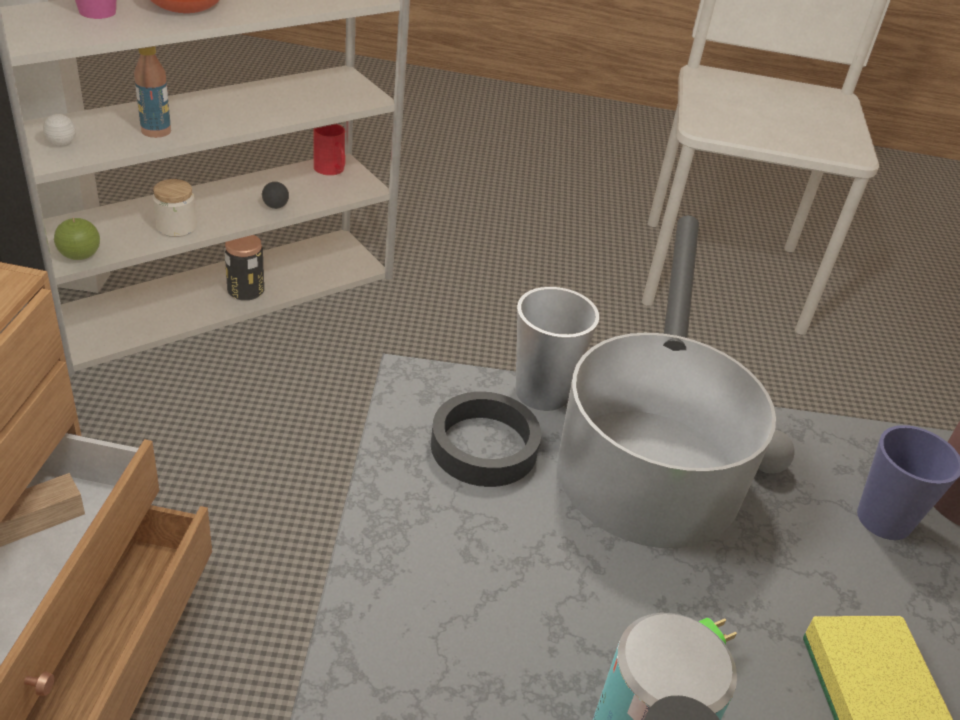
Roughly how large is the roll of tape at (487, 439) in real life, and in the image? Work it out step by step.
Physical span ~ 9.3 cm
Endpoints: (432, 430), (538, 448)
Span in the image = sqrt((538 - 432)**2 + (448 - 430)**2) = 108 px
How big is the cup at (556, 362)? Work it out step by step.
Physical span ~ 11.3 cm
Endpoints: (555, 409), (558, 288)
Span in the image = sqrt((558 - 555)**2 + (409 - 288)**2) = 121 px
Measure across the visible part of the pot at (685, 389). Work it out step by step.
Physical span ~ 16.7 cm
Endpoints: (592, 347), (773, 430)
Span in the image = sqrt((773 - 592)**2 + (430 - 347)**2) = 199 px
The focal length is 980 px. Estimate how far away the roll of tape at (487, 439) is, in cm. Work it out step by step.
Depth = focal length * physical span / span in the image = 980 * 9.3 / 108 = 84.4 cm
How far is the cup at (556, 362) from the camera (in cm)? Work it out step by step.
Depth = focal length * physical span / span in the image = 980 * 11.3 / 121 = 91.5 cm
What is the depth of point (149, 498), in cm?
144.5
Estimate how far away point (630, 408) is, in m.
0.933
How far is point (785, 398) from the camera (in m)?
2.210
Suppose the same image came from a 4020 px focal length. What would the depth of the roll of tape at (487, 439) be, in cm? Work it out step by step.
Depth = focal length * physical span / span in the image = 4020 * 9.3 / 108 = 346.2 cm
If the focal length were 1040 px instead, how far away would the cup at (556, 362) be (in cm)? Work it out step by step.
Depth = focal length * physical span / span in the image = 1040 * 11.3 / 121 = 97.1 cm
